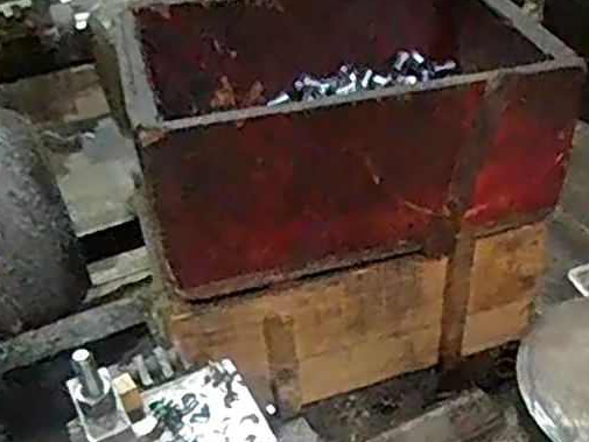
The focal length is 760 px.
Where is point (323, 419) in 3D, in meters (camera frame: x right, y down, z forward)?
(0.028, 0.190, 0.722)

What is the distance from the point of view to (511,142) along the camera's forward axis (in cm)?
62.4

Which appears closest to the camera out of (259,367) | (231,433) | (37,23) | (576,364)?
(231,433)

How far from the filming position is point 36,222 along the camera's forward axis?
0.617 metres

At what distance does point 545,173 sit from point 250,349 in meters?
0.299

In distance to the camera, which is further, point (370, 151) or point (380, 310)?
point (380, 310)

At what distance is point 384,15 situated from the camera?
781mm

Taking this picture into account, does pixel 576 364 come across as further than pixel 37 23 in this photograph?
No

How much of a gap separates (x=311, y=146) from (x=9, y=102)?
3.485 feet

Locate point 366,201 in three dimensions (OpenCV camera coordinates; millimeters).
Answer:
(58, -16, 612)

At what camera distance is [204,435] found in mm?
483

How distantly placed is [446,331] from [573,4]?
81.47 inches

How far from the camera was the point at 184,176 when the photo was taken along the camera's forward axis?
55.3 centimetres

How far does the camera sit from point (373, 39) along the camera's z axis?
0.811 metres

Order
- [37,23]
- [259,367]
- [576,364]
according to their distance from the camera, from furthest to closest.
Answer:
[37,23], [259,367], [576,364]

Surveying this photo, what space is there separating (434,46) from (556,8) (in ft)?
6.362

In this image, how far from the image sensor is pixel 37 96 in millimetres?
1497

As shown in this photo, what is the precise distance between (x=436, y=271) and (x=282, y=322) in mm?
146

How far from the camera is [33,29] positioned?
44.80 inches

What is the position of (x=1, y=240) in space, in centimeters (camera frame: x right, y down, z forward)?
(-22.3, 1.6, 60.4)

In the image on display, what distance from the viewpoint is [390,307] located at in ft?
2.280

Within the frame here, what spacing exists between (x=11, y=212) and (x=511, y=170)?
404mm

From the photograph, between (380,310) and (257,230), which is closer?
(257,230)
